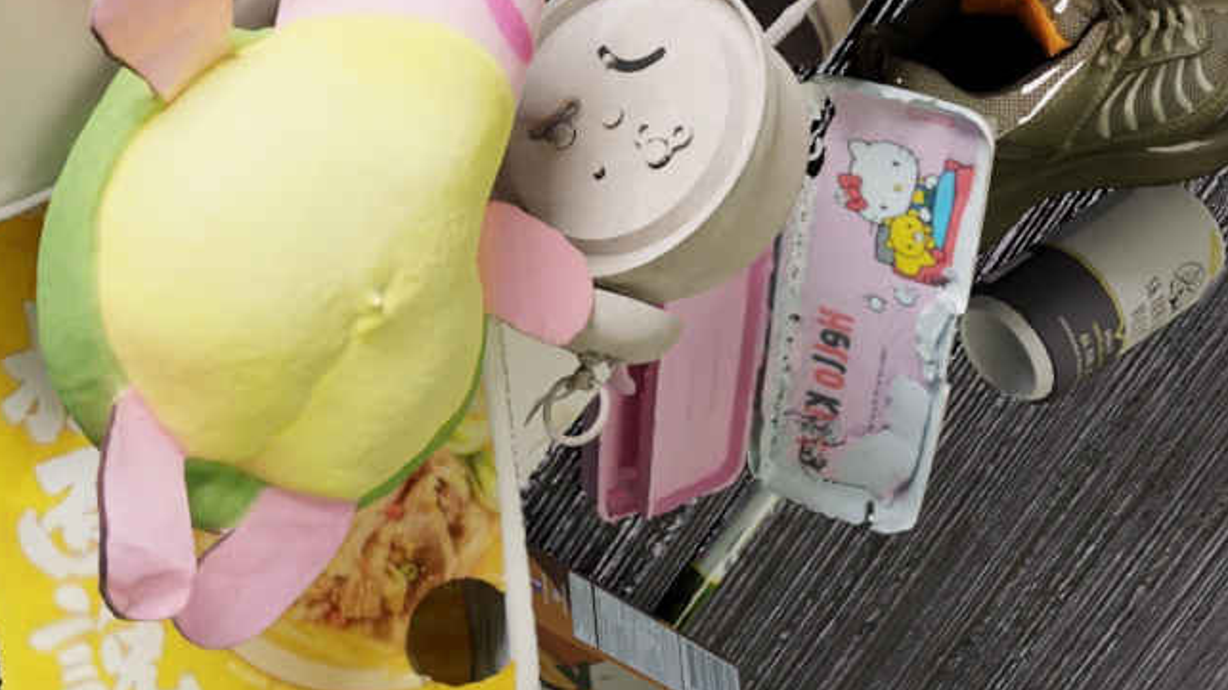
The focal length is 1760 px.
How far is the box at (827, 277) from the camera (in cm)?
68.2
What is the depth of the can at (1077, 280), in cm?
81.3
